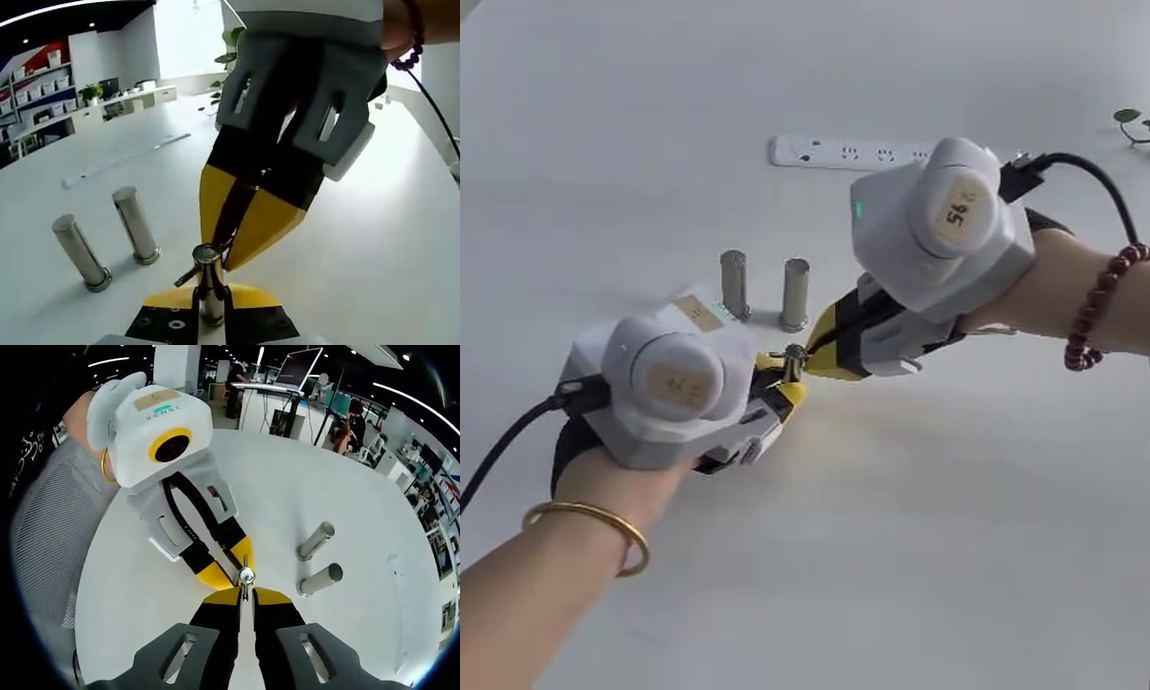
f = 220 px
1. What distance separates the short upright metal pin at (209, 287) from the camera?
9.8 cm
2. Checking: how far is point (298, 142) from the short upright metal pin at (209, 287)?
8.0 cm
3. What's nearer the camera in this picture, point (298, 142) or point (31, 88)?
point (298, 142)
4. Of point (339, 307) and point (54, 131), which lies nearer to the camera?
point (339, 307)
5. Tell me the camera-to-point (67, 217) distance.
11.7 cm
